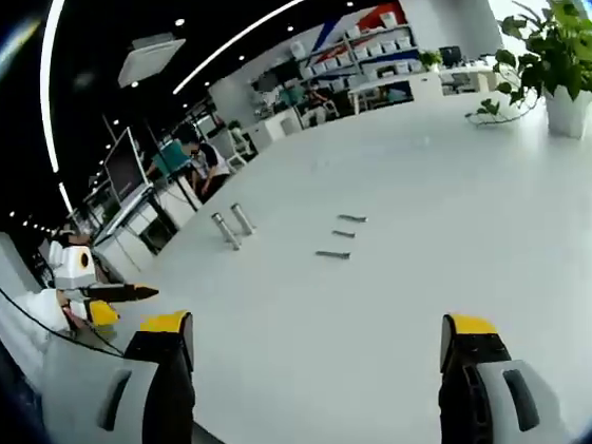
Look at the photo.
The scene depth at the point at (201, 367) is 20.5 cm.
Seen from the camera, the point at (318, 407) lies at a depth of 13.6 cm.
The distance from the camera to the point at (250, 162) is 78.7 cm.
Relative to the camera, the point at (198, 234) is deeper than the point at (351, 269) by 24.3 cm.
distance from the point at (351, 269) to the point at (250, 162) is roughly 64.9 cm
Looking through the camera, the point at (212, 383) is about 18.4 cm away.
A string stretched from the point at (318, 407) to the point at (212, 383) would measure 12.1 cm.
Going straight from the point at (381, 290) to the point at (198, 234) covers 42.1 cm.
